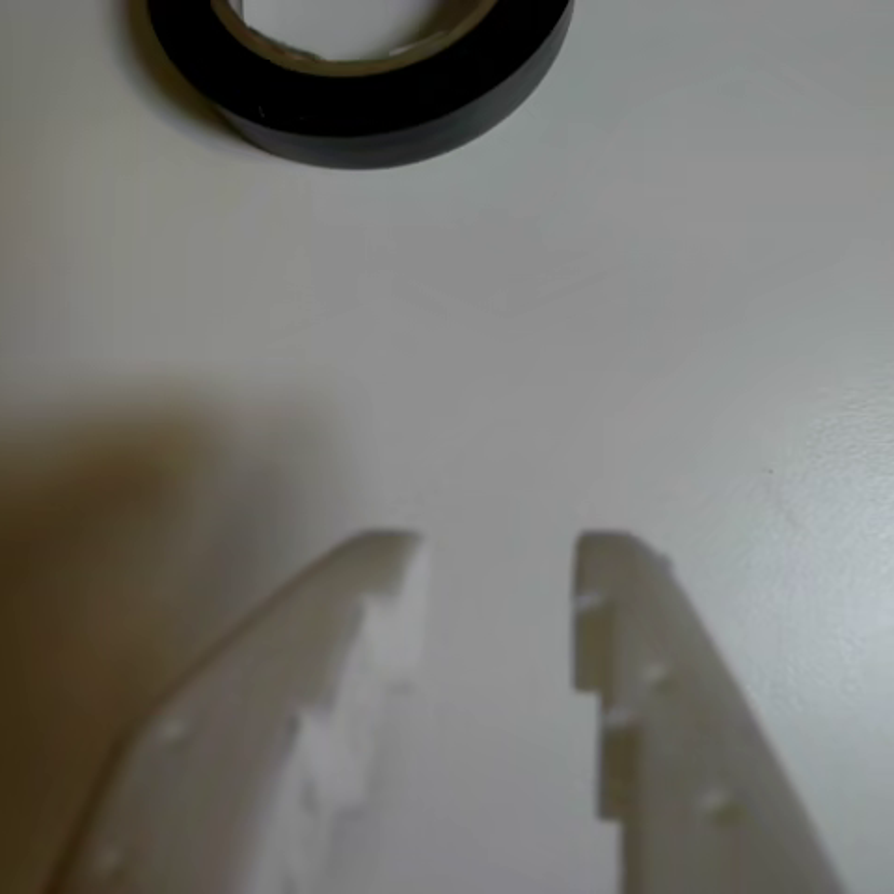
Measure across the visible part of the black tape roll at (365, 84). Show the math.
Actual size ≈ 11.4 cm
Edges: (190, 84), (537, 84)
Size in the image = 537 − 190 = 347 px
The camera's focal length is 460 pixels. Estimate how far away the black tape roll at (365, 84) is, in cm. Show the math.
Distance = focal length × actual size ÷ size in the image = 460 × 11.4 ÷ 347 = 15.1 cm
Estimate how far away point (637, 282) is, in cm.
15.2
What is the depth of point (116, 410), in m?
0.152
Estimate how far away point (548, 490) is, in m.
0.147
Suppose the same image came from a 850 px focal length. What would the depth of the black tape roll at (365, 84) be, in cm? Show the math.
Distance = focal length × actual size ÷ size in the image = 850 × 11.4 ÷ 347 = 27.9 cm
